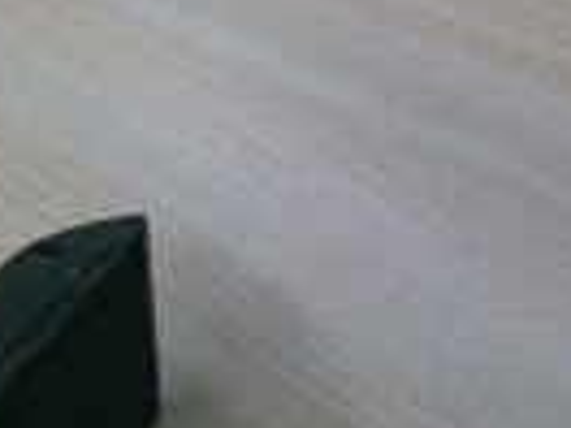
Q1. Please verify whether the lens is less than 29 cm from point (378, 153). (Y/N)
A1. Y

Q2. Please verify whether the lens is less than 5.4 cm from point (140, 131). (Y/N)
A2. N

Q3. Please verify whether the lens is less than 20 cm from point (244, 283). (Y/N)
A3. Y

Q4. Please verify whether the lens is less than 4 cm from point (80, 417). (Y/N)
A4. N

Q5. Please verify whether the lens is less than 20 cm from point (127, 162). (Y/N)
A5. Y

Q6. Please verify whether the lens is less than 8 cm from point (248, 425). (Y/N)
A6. N

